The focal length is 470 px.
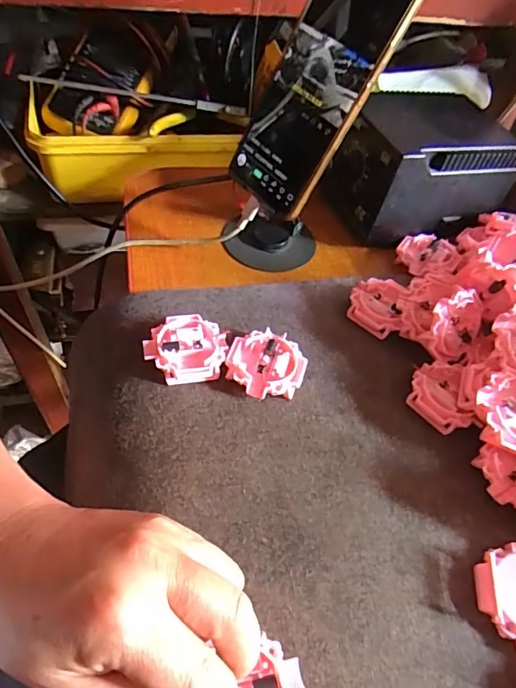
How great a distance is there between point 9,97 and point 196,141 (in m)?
0.196

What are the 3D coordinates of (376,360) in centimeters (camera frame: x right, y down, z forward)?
(8.8, 1.4, 35.2)

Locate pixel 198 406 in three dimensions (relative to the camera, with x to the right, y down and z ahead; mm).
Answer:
(-39, 43, 307)

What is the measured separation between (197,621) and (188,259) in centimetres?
29.5

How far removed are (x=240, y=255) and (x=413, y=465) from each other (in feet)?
0.739

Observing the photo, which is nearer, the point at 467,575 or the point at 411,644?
the point at 411,644

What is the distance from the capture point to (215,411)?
30.6 centimetres

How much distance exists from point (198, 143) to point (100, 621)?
1.520 feet

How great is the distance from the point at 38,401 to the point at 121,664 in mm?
675

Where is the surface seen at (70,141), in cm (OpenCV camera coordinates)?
(-18.1, -19.3, 47.3)

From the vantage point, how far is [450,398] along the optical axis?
31.8cm

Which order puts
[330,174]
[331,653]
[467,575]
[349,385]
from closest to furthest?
[331,653], [467,575], [349,385], [330,174]

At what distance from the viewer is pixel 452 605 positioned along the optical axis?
0.807 ft

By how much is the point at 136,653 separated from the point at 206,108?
51.4cm

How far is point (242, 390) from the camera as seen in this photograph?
31.7cm

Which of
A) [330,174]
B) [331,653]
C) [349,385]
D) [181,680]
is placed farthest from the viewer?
[330,174]

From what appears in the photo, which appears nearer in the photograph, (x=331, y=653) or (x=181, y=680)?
(x=181, y=680)

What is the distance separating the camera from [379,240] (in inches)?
17.10

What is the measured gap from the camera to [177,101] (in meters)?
0.520

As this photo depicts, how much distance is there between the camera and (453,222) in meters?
0.449

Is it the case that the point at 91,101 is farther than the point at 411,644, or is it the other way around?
the point at 91,101

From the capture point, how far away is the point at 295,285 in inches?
15.46

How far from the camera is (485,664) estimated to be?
23.0 cm
